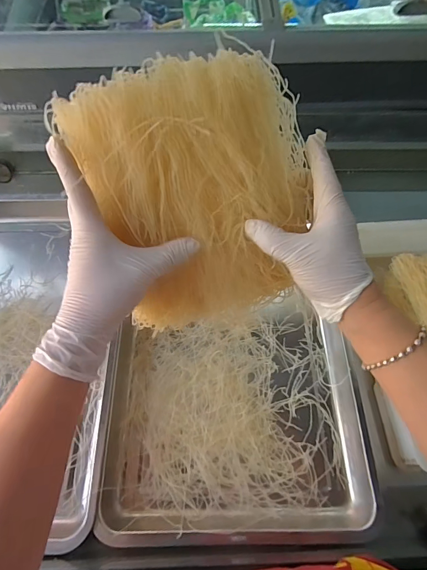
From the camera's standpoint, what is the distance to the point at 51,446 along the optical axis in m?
0.255

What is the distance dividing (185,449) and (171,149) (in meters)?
0.446

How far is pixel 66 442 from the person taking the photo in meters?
0.274

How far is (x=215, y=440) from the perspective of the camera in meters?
0.551

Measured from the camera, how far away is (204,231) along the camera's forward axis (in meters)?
0.299

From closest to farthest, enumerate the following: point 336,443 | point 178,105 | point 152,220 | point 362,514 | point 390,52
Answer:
point 178,105 → point 152,220 → point 362,514 → point 336,443 → point 390,52

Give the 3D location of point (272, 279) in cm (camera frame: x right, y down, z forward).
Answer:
(5.4, -0.5, 32.3)

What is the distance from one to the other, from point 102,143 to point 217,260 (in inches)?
5.11

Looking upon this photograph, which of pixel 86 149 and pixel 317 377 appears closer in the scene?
pixel 86 149

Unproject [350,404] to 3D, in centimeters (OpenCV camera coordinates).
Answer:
(21.4, 18.6, 55.5)

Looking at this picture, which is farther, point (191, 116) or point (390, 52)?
point (390, 52)

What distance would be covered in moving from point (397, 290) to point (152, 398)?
465 millimetres

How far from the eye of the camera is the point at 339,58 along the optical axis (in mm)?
1480

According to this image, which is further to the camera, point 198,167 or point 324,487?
point 324,487

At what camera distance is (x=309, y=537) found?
1.590 ft

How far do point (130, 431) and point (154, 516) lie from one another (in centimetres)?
12.1

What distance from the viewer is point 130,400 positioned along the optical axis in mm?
581

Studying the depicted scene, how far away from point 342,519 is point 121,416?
352mm

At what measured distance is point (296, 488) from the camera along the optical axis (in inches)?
20.92

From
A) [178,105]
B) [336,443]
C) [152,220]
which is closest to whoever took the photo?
[178,105]

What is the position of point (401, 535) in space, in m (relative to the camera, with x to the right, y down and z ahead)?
(0.284, 0.379, 0.540)

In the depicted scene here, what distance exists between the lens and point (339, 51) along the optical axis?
1.467 m

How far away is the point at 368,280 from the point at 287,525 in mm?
406
